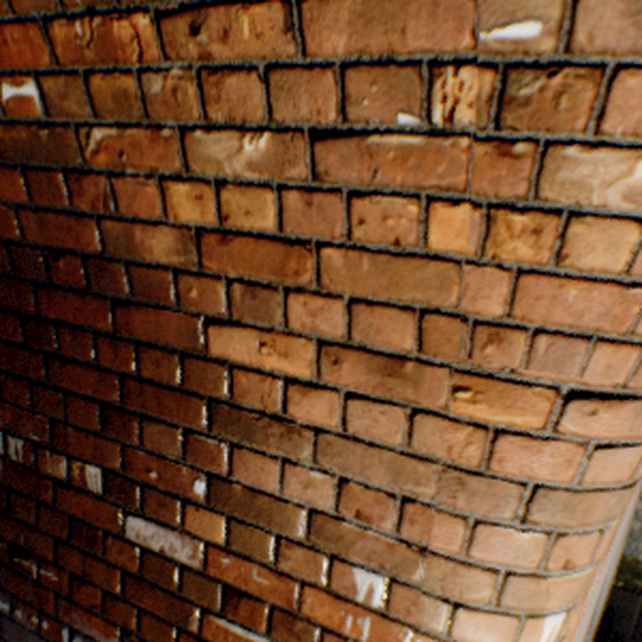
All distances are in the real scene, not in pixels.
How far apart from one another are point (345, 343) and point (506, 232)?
352 millimetres

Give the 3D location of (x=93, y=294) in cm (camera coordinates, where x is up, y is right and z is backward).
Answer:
(6, -54, -160)

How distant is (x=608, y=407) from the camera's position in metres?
1.17

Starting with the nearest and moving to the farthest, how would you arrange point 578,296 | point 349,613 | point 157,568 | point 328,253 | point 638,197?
point 638,197
point 578,296
point 328,253
point 349,613
point 157,568

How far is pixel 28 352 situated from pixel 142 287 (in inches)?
19.5

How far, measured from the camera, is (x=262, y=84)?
1.17 m

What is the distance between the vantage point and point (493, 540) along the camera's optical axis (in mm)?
1247

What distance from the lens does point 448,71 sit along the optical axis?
1029 millimetres

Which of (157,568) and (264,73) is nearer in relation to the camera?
(264,73)

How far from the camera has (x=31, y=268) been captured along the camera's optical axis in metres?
1.68

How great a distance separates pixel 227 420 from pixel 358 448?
0.32 meters

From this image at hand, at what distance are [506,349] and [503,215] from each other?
0.22 metres

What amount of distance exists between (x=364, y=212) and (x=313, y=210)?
10cm

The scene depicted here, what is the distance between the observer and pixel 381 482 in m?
1.32

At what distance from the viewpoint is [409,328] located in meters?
1.22

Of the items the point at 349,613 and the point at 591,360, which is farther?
the point at 349,613

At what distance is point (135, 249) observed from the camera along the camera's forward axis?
1.48m

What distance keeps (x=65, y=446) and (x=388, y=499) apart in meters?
0.95

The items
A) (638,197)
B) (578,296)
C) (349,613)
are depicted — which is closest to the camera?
(638,197)

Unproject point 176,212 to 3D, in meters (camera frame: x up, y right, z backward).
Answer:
(0.20, -0.29, -1.39)

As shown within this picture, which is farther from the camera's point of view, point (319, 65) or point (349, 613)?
point (349, 613)

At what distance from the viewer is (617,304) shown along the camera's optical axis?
1088 millimetres

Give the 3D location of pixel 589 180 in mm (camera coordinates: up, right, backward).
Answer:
(179, 358, -1017)
